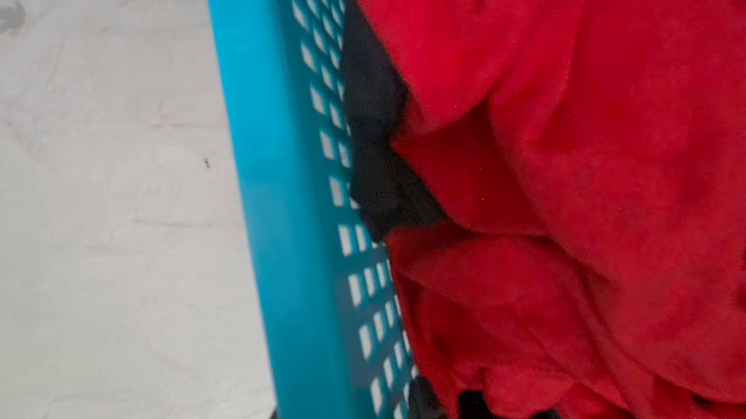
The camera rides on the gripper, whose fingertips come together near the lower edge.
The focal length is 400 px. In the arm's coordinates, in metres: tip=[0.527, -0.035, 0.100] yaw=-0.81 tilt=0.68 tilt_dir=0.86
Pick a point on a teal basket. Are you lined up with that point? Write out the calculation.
Teal basket: pixel (343, 371)
Spot straight below the gripper: (354, 413)
Error right in the image ≈ 0.000 m
Error up in the image ≈ 0.015 m
Image right, in the arm's axes = (cos(yaw), sin(yaw)) = (cos(-0.81), sin(-0.81)) = (0.689, -0.724)
Image up, in the arm's axes = (-sin(yaw), cos(yaw)) = (0.724, 0.689)
Move = error right * image right + error up * image up = 0.000 * (0.689, -0.724) + 0.015 * (0.724, 0.689) = (0.011, 0.010) m
Goal = tip + move = (0.527, -0.035) + (0.011, 0.010) = (0.538, -0.025) m
Length of the move = sqrt(0.011^2 + 0.010^2) = 0.015 m
Lined up (within 0.02 m)? 0.015 < 0.02, so yes
